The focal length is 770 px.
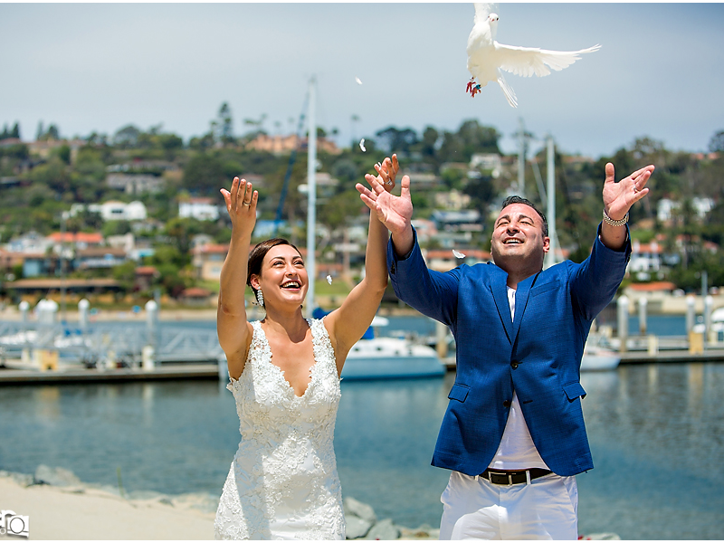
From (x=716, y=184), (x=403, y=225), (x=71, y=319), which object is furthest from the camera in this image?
(x=716, y=184)

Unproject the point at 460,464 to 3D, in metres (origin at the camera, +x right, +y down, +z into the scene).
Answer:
(0.35, 0.69, 2.75)

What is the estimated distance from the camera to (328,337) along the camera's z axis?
3.13m

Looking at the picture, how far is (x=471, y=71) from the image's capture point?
3.12 metres

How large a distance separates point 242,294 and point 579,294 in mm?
1226

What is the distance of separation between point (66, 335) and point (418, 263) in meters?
25.3

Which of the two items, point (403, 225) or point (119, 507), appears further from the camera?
point (119, 507)

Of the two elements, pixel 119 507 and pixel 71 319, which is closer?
pixel 119 507

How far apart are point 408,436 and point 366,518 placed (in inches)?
354

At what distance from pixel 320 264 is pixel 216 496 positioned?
58413mm

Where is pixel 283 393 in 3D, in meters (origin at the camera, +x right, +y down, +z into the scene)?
(-0.30, 0.46, 2.93)

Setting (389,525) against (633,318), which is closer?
(389,525)

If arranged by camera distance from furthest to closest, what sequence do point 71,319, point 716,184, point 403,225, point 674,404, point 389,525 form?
point 716,184
point 71,319
point 674,404
point 389,525
point 403,225

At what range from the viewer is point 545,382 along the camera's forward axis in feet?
8.94

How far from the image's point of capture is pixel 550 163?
2963cm

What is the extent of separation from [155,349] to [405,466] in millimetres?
14856

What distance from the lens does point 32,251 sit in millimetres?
72388

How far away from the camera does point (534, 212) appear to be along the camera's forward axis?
116 inches

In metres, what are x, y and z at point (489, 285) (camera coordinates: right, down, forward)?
(0.47, 0.05, 2.87)

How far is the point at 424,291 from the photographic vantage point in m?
2.76

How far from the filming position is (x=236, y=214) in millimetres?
2712

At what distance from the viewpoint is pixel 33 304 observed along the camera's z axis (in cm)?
6493

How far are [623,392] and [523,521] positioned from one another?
23.6m
